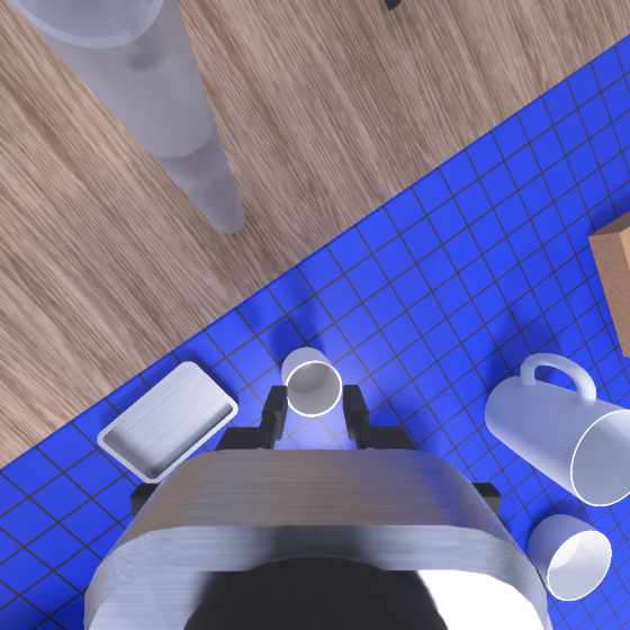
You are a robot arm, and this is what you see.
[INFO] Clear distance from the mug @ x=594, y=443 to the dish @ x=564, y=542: 10.2cm
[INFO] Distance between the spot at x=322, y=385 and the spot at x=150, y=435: 13.6cm
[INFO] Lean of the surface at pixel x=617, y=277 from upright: 0°
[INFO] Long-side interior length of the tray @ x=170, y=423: 8.0cm
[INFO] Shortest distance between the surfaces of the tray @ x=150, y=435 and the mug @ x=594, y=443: 23.0cm
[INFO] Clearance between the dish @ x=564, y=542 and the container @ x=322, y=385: 29.2cm
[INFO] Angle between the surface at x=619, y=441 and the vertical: 1°
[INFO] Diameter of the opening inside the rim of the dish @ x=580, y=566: 7.7cm
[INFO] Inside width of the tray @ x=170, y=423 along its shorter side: 4.9cm
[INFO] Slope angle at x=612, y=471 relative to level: 89°
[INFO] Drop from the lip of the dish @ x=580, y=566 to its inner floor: 2.4cm
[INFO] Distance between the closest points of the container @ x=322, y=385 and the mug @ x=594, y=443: 15.9cm
